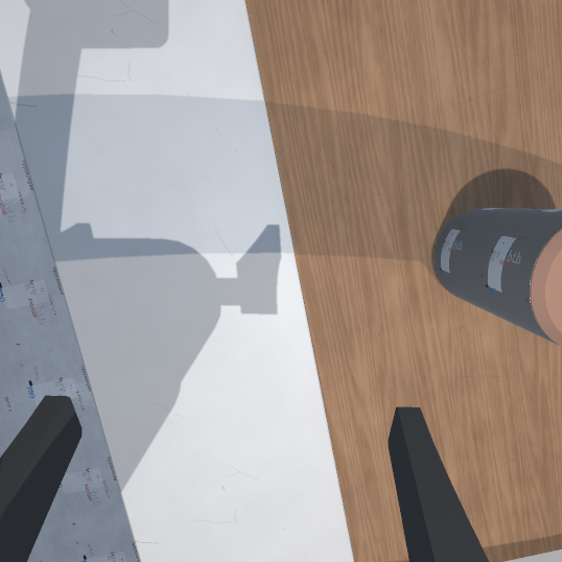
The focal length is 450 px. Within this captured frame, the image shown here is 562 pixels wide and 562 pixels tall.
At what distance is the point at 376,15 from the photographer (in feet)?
0.950

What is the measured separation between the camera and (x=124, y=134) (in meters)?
0.296

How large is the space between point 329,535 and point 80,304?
26.0 cm

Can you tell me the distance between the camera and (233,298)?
31.9 cm

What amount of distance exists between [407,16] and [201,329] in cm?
25.1

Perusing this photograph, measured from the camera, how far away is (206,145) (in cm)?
30.0

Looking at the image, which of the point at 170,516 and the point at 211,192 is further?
the point at 170,516

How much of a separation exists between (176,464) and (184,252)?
0.161 m

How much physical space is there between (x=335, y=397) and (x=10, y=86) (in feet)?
1.000

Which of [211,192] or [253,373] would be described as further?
[253,373]

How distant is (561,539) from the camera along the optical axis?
1.195 ft

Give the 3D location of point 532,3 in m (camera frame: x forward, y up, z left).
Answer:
(0.293, 0.181, -0.164)

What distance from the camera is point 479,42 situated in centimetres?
29.6

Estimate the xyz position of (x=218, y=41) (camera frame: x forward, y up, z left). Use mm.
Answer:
(289, 155, 40)

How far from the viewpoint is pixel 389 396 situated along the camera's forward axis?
13.20 inches

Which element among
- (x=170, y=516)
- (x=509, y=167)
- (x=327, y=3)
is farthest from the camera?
(x=170, y=516)

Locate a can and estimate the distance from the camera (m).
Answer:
[511, 266], 0.219 m

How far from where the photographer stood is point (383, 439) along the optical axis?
34.1 centimetres
